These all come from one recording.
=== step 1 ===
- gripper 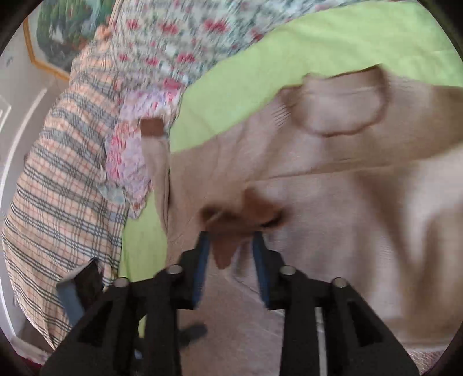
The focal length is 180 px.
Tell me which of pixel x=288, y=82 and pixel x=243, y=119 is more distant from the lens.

pixel x=243, y=119

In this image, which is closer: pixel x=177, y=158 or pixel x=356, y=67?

pixel x=356, y=67

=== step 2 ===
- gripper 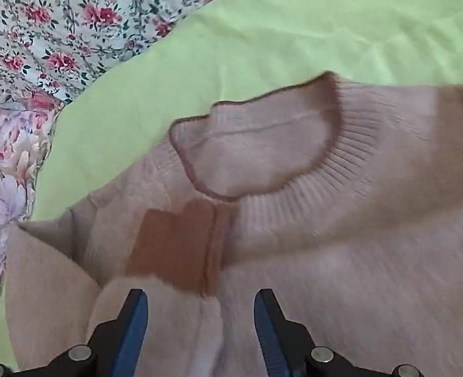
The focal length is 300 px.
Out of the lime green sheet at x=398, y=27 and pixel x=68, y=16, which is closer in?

the lime green sheet at x=398, y=27

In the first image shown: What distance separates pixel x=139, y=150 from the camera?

0.487 m

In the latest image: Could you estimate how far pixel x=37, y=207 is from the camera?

0.435 m

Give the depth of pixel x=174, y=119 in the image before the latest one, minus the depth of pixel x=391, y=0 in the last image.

0.296 m

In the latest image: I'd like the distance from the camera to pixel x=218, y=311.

0.156 m

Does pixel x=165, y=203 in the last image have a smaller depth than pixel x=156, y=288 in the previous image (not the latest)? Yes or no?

no

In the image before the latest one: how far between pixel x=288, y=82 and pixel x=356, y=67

0.096 m

